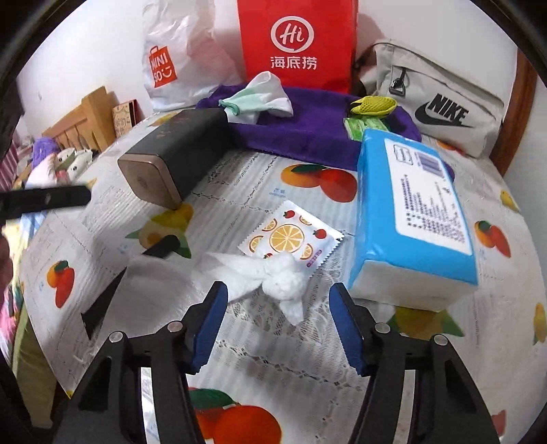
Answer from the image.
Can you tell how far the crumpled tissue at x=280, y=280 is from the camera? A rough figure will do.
13 cm.
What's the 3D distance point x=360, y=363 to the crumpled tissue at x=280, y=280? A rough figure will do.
7 cm.
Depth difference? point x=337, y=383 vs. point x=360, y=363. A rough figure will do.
4 cm.
